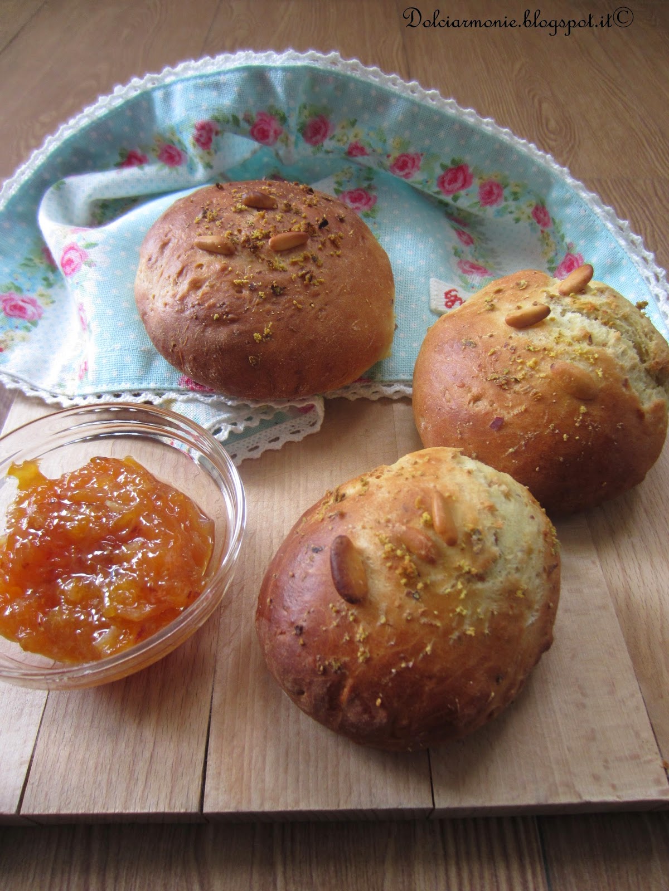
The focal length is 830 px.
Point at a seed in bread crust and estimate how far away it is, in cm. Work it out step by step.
Pixel: (348, 570)
Edge pixels: (339, 535), (356, 602)
Size in the image = sqrt((356 - 339)^2 + (602 - 535)^2) = 69 px
True size ≈ 1.7 cm
Distance from the camera = focal length * true size / size in the image = 830 * 1.7 / 69 = 20.4 cm
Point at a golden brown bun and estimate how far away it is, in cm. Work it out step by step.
Pixel: (411, 601)
Edge pixels: (294, 699), (534, 502)
Size in the image = sqrt((534 - 294)^2 + (699 - 502)^2) = 310 px
True size ≈ 7.9 cm
Distance from the camera = focal length * true size / size in the image = 830 * 7.9 / 310 = 21.2 cm
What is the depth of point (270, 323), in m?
0.274
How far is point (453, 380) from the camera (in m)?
0.264
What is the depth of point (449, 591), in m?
0.207
